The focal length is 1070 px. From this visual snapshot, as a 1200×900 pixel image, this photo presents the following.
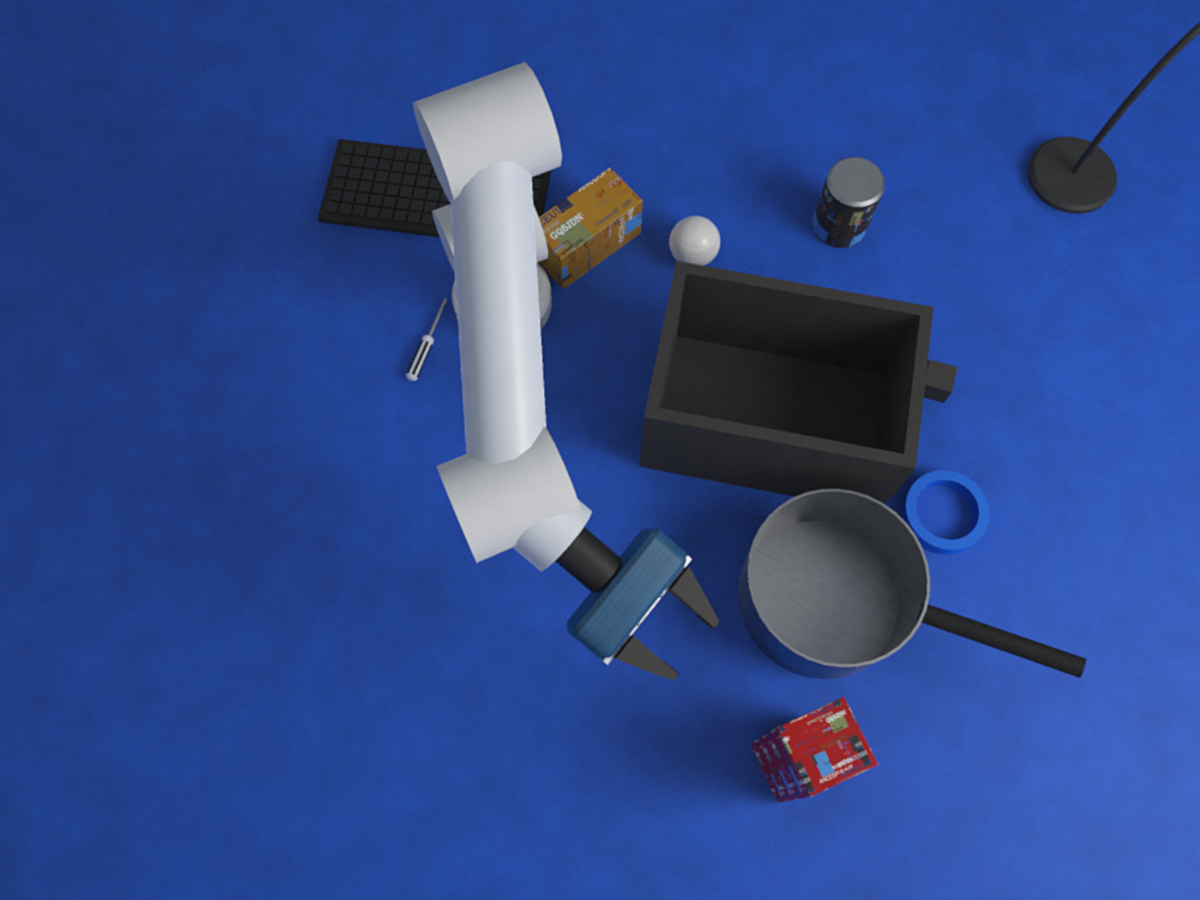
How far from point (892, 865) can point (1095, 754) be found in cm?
27.0

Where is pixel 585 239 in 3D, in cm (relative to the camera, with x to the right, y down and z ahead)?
(-1.8, -26.8, 135.8)

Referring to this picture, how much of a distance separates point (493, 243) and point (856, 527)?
599 mm

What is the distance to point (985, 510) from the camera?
1.294 meters

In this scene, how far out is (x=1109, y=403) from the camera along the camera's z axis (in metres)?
1.367

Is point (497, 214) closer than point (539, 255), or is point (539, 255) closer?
point (497, 214)

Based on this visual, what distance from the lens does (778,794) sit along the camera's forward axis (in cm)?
117.5

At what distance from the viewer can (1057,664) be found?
1118mm

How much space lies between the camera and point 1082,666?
1.110m

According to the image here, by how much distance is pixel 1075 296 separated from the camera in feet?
4.655

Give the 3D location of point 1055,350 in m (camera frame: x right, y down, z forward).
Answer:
(0.594, -0.130, 1.392)

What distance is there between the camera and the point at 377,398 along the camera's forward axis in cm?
137.2

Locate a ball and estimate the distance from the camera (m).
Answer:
[694,240], 1.377 m

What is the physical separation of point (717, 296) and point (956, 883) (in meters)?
0.714

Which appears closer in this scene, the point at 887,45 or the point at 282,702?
the point at 282,702

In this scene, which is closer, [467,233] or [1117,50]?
[467,233]

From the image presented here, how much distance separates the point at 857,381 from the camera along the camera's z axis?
1.375m

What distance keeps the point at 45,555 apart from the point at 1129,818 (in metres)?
1.306
